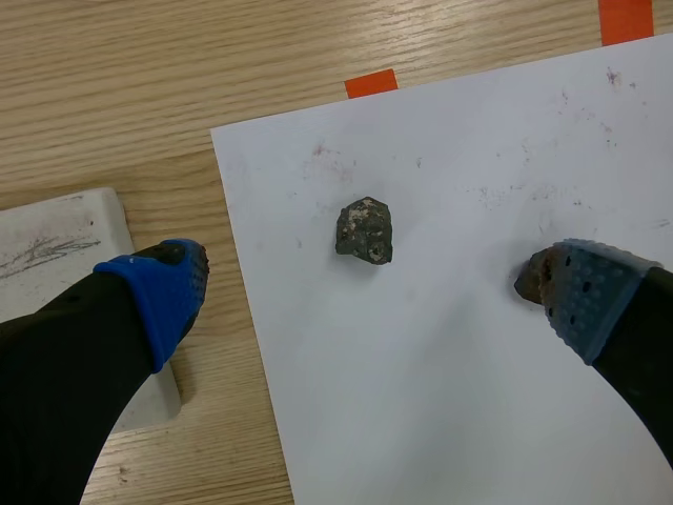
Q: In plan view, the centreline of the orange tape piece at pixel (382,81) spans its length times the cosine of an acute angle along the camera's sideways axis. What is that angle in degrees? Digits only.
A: 14
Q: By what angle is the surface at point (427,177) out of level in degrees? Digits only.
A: 0
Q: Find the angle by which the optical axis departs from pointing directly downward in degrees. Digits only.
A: 7
